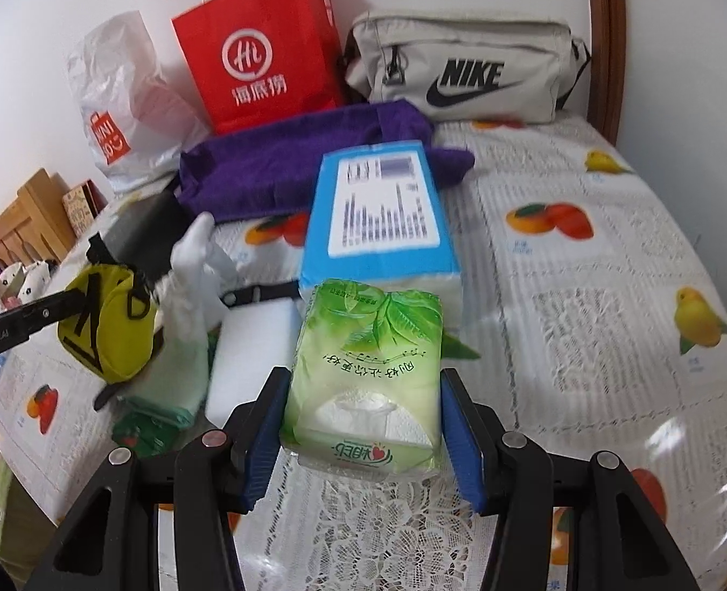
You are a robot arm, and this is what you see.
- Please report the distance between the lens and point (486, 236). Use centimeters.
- Estimated at 25.7 cm.
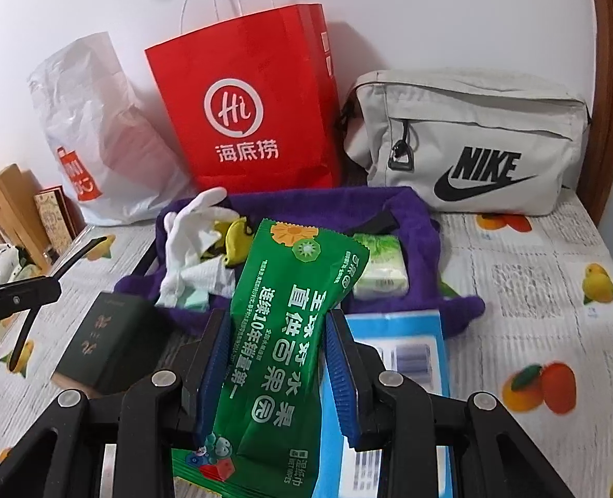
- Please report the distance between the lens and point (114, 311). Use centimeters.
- Estimated at 27.3 cm.
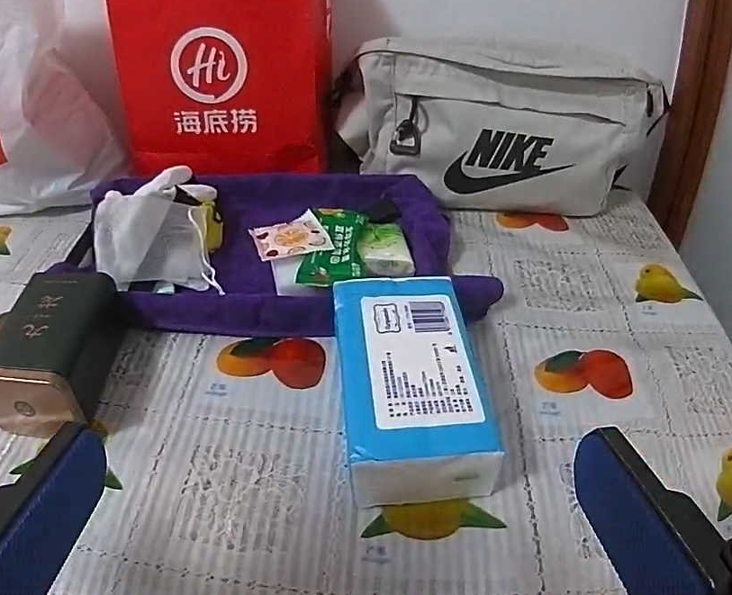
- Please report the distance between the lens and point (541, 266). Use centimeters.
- Estimated at 53.3 cm.
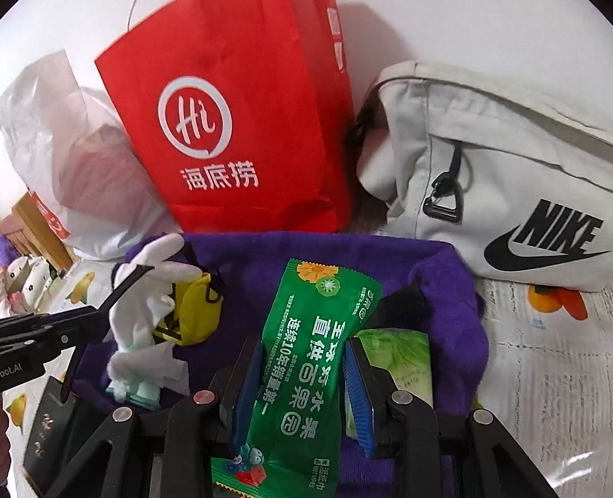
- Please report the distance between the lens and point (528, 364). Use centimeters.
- Estimated at 15.7 cm.
